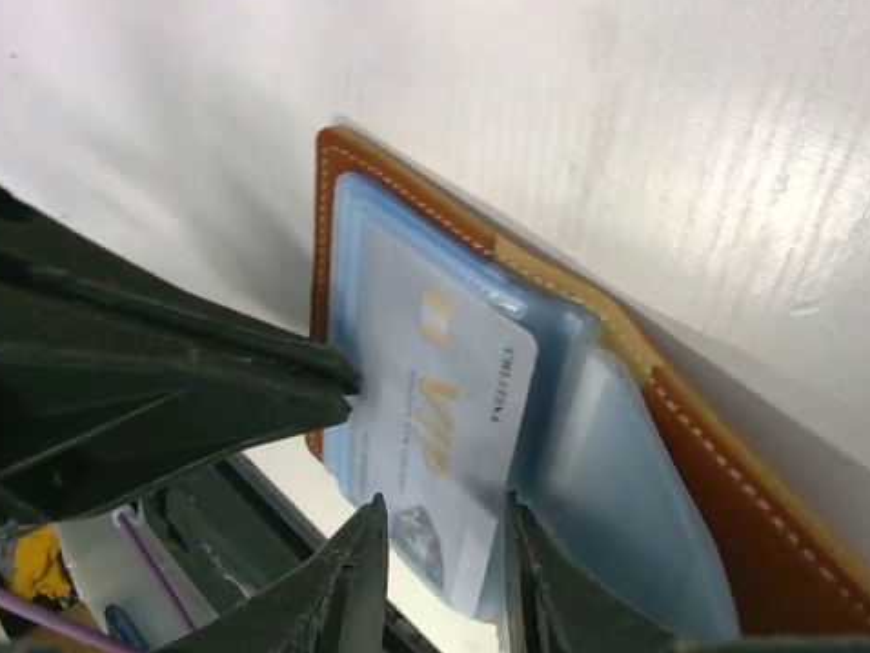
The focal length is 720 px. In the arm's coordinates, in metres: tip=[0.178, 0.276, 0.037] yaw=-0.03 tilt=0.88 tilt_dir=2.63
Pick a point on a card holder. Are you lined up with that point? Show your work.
Card holder: pixel (794, 581)
Going straight down, the gripper lands at: (484, 498)
Offset right in the image ≈ 0.066 m
Offset up in the image ≈ 0.015 m, ignoring height (the point only appears below the landing spot because of the viewpoint)
Image right, in the arm's axes = (cos(yaw), sin(yaw)) = (cos(-0.03), sin(-0.03)) = (1.000, -0.030)
Image up, in the arm's axes = (-sin(yaw), cos(yaw)) = (0.030, 1.000)
Move = offset right × image right + offset up × image up = 0.066 × (1.000, -0.030) + 0.015 × (0.030, 1.000) = (0.066, 0.013) m
New position = tip + move = (0.178, 0.276) + (0.066, 0.013) = (0.244, 0.289) m
Distance to move = √(0.066² + 0.013²) = 0.067 m
Lined up (within 0.02 m)? 0.067 ≥ 0.02, so no
